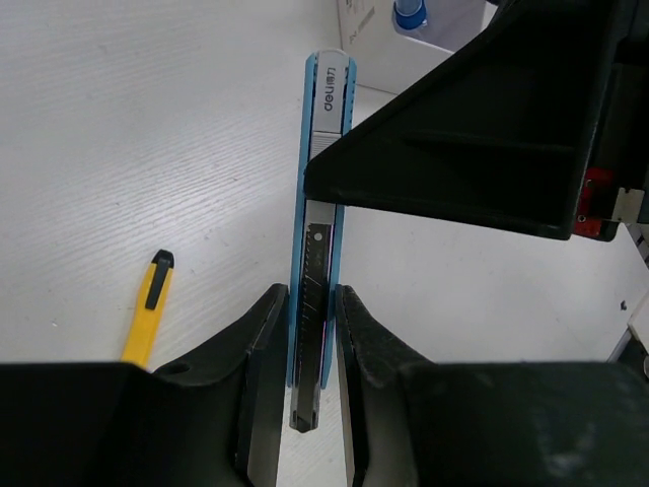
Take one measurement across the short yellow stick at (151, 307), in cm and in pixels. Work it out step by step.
Physical size ≈ 1.7 cm
Endpoints: (135, 303), (162, 311)
Size in pixels = √((162 − 135)² + (311 − 303)²) = 28 px
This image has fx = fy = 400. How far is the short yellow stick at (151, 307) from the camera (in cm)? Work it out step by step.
Distance = focal length × physical size ÷ size in pixels = 400 × 1.7 ÷ 28 = 24.3 cm
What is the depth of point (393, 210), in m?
0.12
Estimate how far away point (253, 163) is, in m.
0.30
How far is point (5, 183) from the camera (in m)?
0.23
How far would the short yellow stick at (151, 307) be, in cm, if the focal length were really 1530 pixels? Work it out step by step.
Distance = focal length × physical size ÷ size in pixels = 1530 × 1.7 ÷ 28 = 92.9 cm
